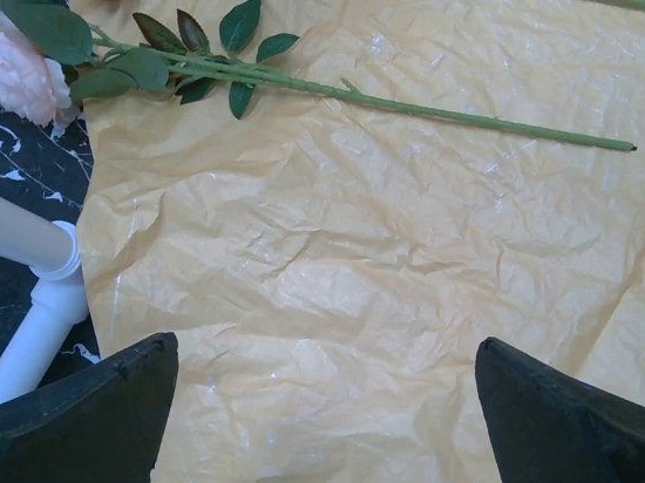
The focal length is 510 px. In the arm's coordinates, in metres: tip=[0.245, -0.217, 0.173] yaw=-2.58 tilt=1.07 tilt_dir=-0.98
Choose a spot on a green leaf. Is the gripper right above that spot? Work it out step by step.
Green leaf: at (277, 43)
Where the gripper would land: (337, 365)
Gap right in the image ≈ -0.039 m
Gap up in the image ≈ 0.202 m
Image right, in the arm's axes = (cos(yaw), sin(yaw)) = (cos(-2.58), sin(-2.58)) = (-0.846, -0.533)
Image up, in the arm's axes = (-sin(yaw), cos(yaw)) = (0.533, -0.846)
Move = gap right × image right + gap up × image up = -0.039 × (-0.846, -0.533) + 0.202 × (0.533, -0.846) = (0.141, -0.150) m
Goal = tip + move = (0.245, -0.217) + (0.141, -0.150) = (0.386, -0.367) m
Distance to move = √(0.141² + (-0.150)²) = 0.206 m
Lined up (within 0.02 m)? 0.206 ≥ 0.02, so no
